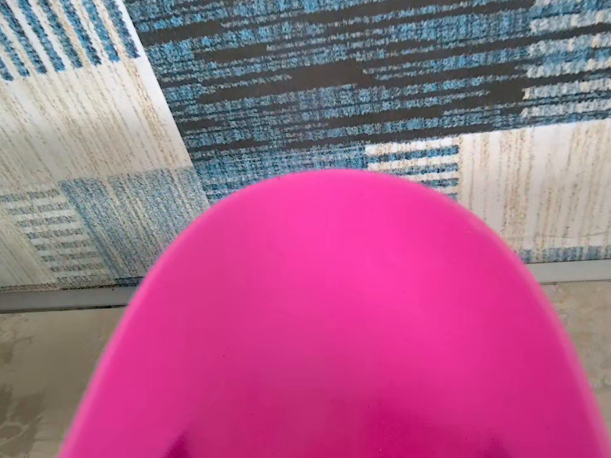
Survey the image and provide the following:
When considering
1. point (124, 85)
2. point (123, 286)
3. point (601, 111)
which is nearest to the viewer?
point (601, 111)

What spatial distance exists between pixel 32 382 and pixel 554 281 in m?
0.43

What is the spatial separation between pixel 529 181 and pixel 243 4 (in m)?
0.24

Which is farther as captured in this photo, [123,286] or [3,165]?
[123,286]

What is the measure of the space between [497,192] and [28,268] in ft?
1.52

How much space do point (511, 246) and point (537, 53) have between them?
15.7 centimetres

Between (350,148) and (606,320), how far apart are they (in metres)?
0.22

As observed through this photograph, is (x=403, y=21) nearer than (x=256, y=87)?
Yes

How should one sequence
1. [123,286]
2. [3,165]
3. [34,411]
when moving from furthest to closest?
[123,286] → [3,165] → [34,411]

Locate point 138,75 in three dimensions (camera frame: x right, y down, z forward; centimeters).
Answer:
(-11.7, -10.3, 30.7)

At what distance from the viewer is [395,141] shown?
307 mm

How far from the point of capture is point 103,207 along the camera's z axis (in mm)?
393

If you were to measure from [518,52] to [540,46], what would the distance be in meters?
0.01

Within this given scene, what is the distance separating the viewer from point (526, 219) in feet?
1.08

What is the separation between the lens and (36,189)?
39.2cm

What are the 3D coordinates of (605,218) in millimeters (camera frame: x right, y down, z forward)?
(240, -8, 316)

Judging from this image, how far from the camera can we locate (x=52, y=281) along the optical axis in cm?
46.5

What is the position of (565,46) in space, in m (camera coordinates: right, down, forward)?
(0.162, -0.106, 0.247)

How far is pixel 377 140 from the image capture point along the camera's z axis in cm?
30.9

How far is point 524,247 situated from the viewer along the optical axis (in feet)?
1.14

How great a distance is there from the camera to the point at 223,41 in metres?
0.28

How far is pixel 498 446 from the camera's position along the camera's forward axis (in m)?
0.09

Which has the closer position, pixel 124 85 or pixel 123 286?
pixel 124 85
